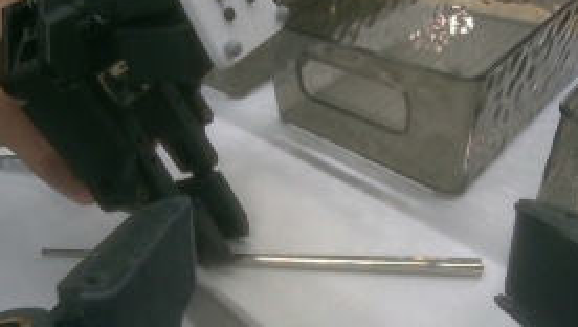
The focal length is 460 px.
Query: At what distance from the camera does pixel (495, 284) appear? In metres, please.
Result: 0.210 m
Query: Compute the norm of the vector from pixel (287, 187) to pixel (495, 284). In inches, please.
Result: 5.2 in
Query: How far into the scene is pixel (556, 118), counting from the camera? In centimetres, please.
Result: 30.7 cm
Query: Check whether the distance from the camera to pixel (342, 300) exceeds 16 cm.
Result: Yep
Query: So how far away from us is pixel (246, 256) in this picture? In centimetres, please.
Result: 24.1 cm
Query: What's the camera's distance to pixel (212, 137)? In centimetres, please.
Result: 33.7 cm
